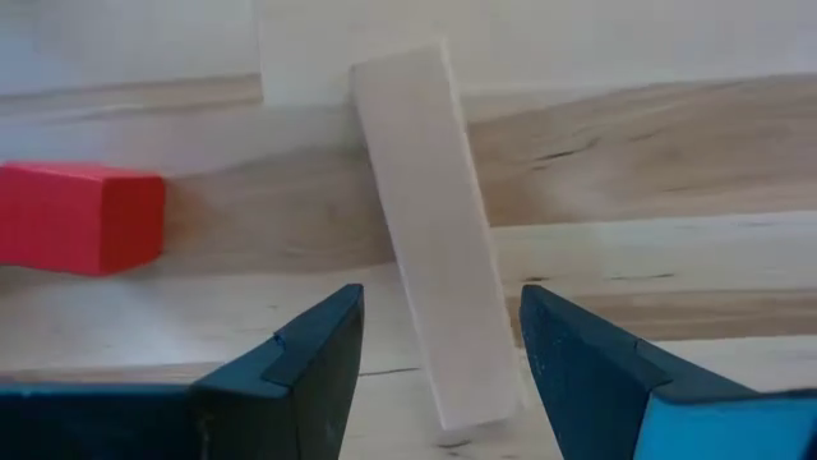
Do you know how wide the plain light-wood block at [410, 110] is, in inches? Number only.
1.2
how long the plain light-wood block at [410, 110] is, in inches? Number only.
5.1
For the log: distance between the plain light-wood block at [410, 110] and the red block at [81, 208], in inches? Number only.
4.0
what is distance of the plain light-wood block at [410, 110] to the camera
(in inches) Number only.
5.2
